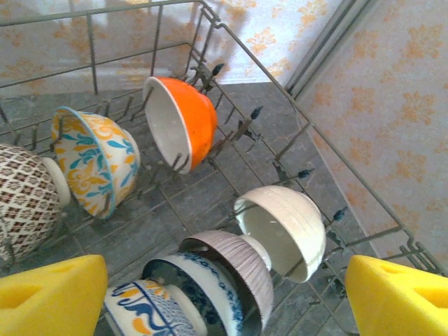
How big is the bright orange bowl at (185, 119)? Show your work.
Actual span ~ 10.1 cm
Edges: (166, 77), (199, 163)
Apparent span = sqrt((199 - 166)**2 + (163 - 77)**2) = 92 px
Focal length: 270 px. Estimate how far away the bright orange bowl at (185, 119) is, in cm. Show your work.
Depth = focal length * actual span / apparent span = 270 * 10.1 / 92 = 29.6 cm
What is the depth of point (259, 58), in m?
0.515
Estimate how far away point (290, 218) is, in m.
0.266
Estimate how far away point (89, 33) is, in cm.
34.2
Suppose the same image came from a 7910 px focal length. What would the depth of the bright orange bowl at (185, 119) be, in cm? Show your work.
Depth = focal length * actual span / apparent span = 7910 * 10.1 / 92 = 868.4 cm
